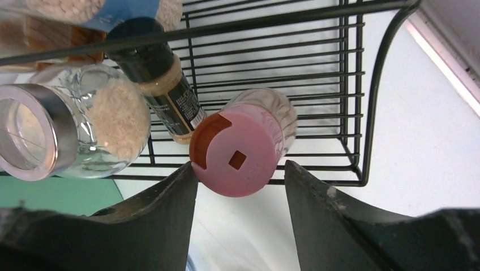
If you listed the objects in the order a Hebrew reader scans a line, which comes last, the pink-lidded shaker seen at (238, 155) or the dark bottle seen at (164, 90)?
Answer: the dark bottle
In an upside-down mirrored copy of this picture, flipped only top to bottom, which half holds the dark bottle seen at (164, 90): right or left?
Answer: left
